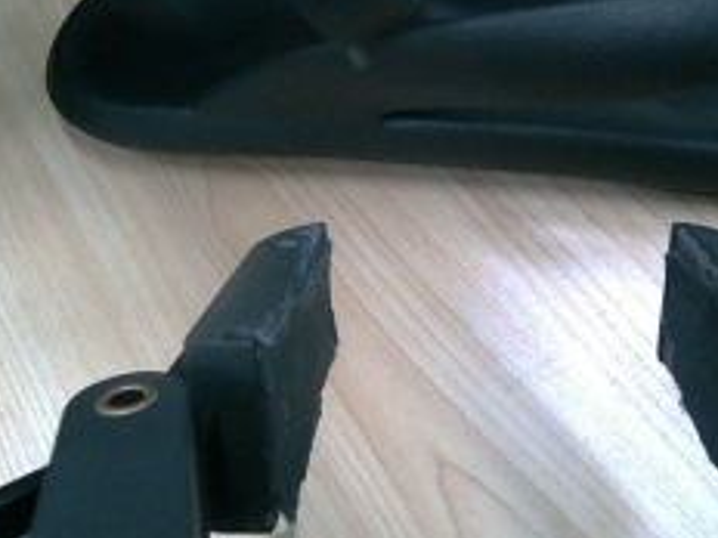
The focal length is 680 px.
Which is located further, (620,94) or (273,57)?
(273,57)

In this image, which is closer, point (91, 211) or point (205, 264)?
point (205, 264)

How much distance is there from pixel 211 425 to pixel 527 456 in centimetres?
10.8

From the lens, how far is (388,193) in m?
0.20

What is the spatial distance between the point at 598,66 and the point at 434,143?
5.1 centimetres

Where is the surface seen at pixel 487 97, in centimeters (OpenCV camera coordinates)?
(3.4, -4.5, 17.0)

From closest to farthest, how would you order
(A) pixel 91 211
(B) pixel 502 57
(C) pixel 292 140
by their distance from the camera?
1. (B) pixel 502 57
2. (C) pixel 292 140
3. (A) pixel 91 211

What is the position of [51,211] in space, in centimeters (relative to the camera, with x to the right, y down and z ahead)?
(-10.1, -2.0, 23.8)

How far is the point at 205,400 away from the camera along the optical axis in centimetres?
7.2

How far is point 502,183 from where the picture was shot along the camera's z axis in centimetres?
19.6

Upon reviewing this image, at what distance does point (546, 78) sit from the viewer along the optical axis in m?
0.16

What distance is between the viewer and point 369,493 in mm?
168

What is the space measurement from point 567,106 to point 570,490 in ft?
0.31

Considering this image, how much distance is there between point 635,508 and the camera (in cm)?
14.9

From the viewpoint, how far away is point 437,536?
6.26 inches

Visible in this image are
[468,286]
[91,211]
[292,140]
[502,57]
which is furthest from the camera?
[91,211]

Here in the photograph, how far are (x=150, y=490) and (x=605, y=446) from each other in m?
0.12

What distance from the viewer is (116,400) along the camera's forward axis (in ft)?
0.24

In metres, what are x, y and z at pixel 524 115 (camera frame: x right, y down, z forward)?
(0.045, -0.041, 0.175)

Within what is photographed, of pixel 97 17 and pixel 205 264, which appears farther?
pixel 97 17

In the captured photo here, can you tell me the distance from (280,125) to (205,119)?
0.081ft

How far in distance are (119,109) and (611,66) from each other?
0.15 m

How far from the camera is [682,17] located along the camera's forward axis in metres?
0.15
